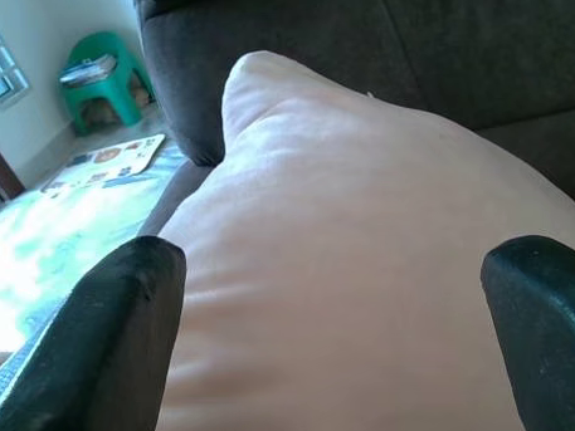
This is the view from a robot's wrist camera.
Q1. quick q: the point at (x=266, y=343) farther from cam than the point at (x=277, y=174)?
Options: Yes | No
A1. No

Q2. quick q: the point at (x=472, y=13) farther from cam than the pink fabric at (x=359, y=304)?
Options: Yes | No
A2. Yes

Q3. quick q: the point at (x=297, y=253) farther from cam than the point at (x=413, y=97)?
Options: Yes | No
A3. No

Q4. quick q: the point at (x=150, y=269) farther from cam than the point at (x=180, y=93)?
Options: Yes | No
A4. No

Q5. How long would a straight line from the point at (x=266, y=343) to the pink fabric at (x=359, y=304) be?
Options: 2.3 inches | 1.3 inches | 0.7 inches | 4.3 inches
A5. 1.3 inches

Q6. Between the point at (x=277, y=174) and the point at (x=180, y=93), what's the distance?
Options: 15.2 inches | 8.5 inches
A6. 15.2 inches

